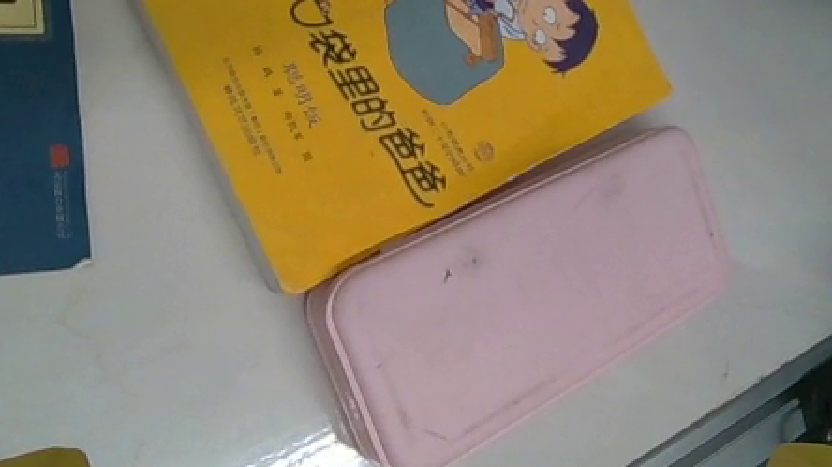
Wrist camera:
* **width (the pink case):** 3.6 in.
* **camera depth of the pink case:** 12.0 in.
